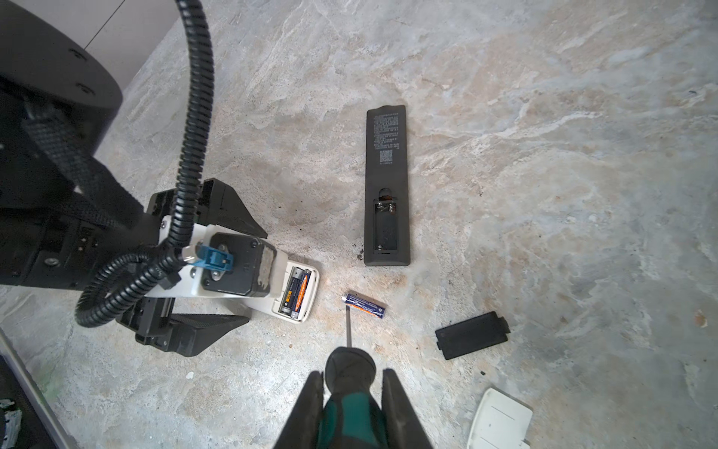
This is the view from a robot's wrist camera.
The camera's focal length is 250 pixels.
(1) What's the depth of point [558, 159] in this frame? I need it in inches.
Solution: 9.5 in
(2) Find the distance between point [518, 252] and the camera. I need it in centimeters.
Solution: 22.9 cm
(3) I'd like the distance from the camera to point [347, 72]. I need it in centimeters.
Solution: 33.6 cm
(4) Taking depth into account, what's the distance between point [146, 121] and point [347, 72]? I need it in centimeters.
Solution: 33.2 cm
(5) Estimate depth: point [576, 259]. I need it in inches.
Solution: 8.5 in
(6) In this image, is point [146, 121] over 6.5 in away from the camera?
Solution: Yes
